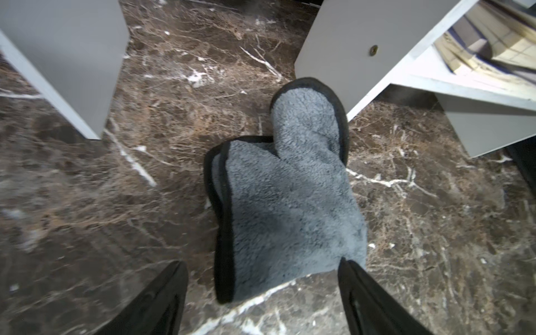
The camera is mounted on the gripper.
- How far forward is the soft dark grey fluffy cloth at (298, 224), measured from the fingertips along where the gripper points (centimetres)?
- That'd be 4.2 cm.
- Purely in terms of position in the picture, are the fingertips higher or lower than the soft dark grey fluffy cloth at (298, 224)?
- The fingertips are lower in the picture.
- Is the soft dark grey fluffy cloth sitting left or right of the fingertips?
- Hmm, right.
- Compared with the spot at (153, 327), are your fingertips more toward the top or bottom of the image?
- The fingertips are closer to the top edge than the spot at (153, 327).
